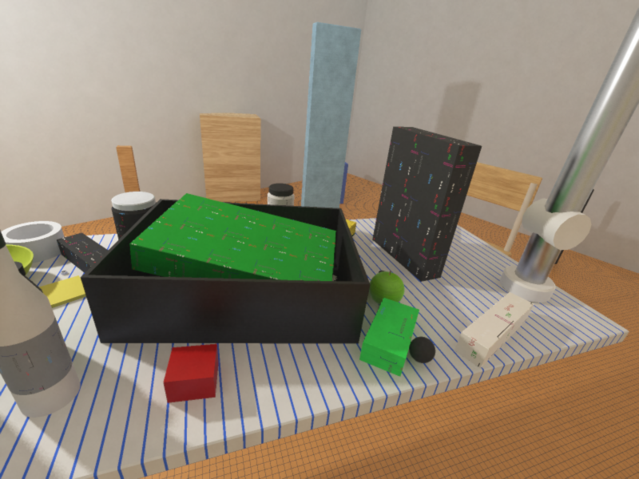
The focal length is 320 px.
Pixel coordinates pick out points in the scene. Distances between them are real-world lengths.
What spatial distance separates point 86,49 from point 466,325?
276.1 cm

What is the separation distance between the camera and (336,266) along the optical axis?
73.2 centimetres

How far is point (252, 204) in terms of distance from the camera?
0.71 meters

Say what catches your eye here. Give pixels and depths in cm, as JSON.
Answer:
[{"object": "ball", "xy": [422, 350], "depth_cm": 48.3}, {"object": "box", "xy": [390, 336], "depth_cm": 49.3}]

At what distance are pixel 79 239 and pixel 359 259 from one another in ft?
1.93

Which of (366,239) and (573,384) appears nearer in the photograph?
(366,239)

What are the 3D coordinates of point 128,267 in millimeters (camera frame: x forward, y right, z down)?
(551, -329, 48)

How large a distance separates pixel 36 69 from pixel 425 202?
2.58 m

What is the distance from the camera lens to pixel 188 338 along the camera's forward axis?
0.49 meters

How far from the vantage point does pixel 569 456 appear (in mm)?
1190

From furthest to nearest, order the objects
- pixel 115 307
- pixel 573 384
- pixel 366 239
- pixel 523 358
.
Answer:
1. pixel 573 384
2. pixel 366 239
3. pixel 523 358
4. pixel 115 307

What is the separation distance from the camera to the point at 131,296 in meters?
0.45

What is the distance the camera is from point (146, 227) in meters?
0.61

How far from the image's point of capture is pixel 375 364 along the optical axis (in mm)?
487

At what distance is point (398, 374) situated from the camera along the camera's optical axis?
47.5cm

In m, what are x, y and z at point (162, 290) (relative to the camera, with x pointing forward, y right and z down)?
(0.449, -0.221, 0.073)

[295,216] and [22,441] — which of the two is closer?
[22,441]

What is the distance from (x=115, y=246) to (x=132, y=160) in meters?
1.47
